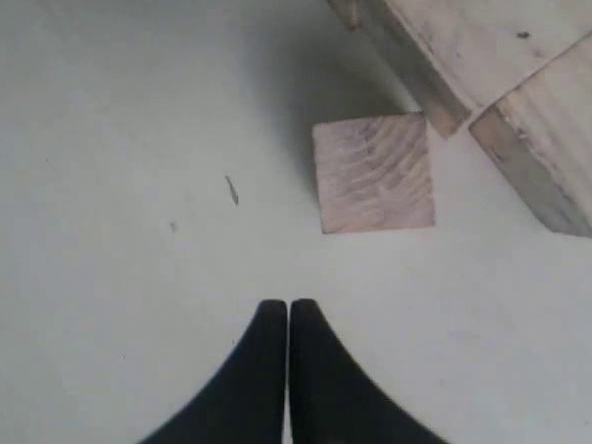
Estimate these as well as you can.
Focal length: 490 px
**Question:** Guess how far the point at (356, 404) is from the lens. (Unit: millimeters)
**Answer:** ~76mm

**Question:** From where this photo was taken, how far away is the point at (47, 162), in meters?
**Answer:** ~0.237m

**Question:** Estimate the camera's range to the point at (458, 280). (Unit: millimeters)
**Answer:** ~207mm

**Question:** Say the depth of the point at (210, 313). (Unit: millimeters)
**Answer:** ~226mm

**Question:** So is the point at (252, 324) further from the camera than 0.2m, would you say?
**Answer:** no

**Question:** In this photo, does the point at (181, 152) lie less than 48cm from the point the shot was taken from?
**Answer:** yes

